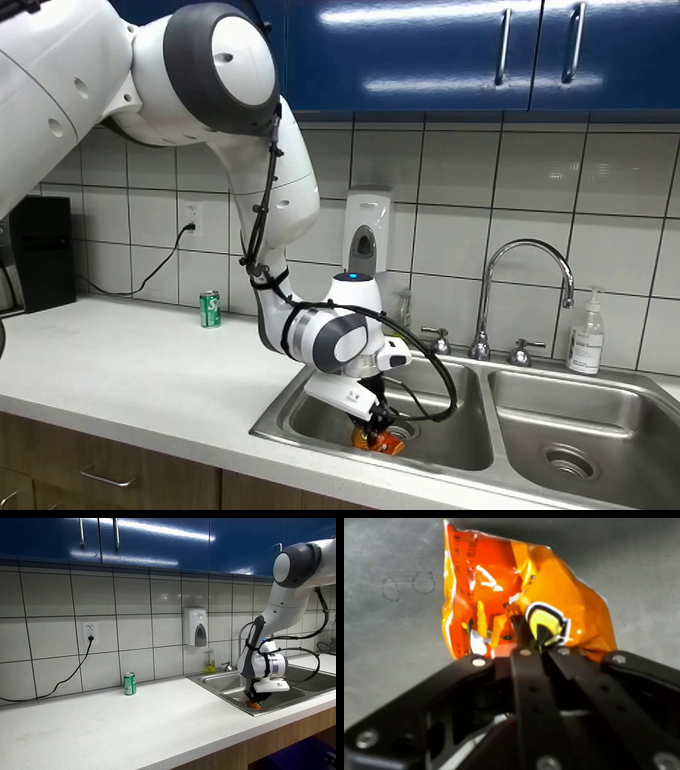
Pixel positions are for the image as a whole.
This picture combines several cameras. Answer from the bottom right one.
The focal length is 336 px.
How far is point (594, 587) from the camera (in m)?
0.22
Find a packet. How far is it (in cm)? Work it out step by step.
Position in the image: (485, 564)
Endpoints: (443, 589), (594, 591)
Span in the image = √((594 − 443)² + (591 − 589)²) = 151 px
True span ≈ 6.9 cm
Distance = focal length × true span ÷ span in the image = 336 × 6.9 ÷ 151 = 15.4 cm
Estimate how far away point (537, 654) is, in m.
0.13
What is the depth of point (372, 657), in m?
0.26
